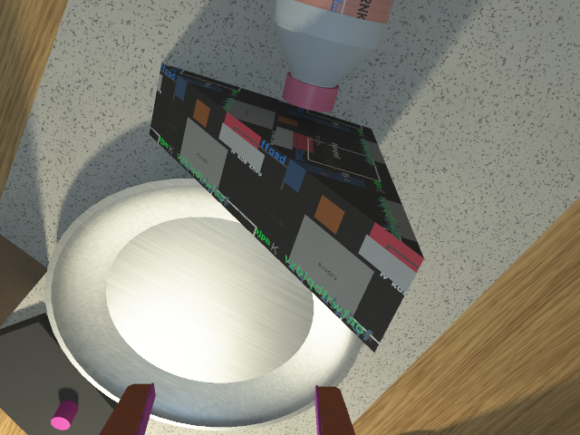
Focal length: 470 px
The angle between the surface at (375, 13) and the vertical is 49°.
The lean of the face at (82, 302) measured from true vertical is 65°.
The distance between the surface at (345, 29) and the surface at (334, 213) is 4 inches.
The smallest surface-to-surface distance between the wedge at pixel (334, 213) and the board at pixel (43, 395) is 7 inches.
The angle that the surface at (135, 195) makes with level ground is 40°.
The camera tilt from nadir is 28°.
